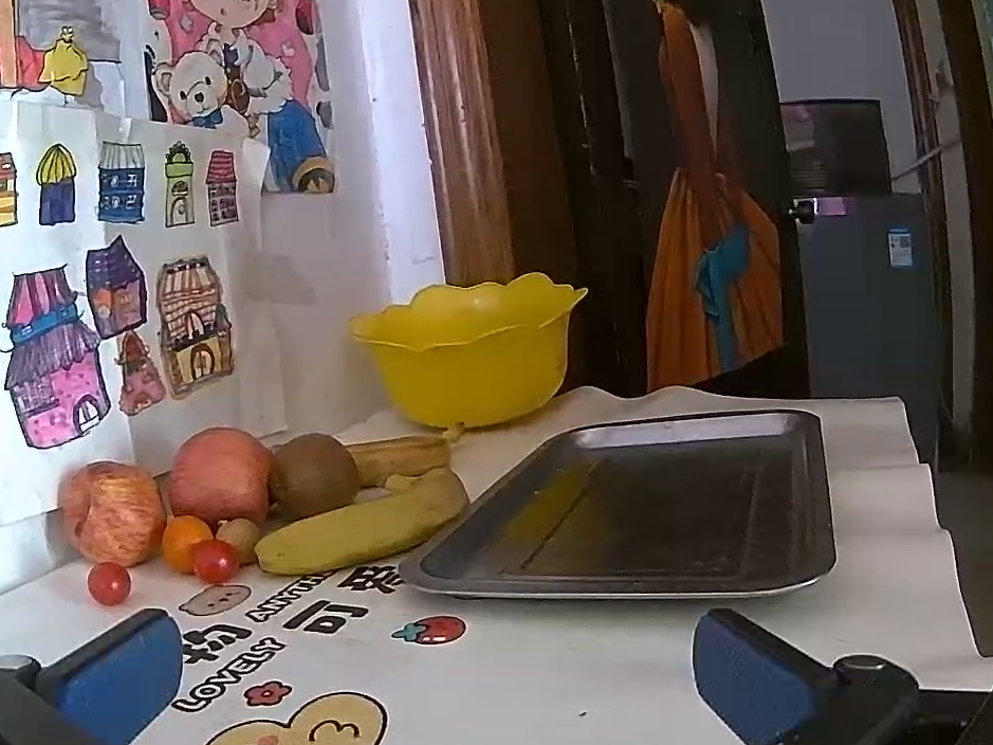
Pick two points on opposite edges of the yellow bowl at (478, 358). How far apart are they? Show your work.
True size ≈ 16.3 cm
Edges: (378, 366), (567, 342)
Apparent size = √((567 - 378)² + (366 - 342)²) = 191 px
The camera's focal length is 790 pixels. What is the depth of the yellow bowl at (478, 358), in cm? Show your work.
Distance = focal length × true size / apparent size = 790 × 16.3 / 191 = 67.4 cm
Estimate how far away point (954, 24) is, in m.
1.811
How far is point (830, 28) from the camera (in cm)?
207.3
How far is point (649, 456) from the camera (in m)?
0.534
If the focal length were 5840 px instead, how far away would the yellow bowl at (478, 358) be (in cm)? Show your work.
Distance = focal length × true size / apparent size = 5840 × 16.3 / 191 = 498.4 cm
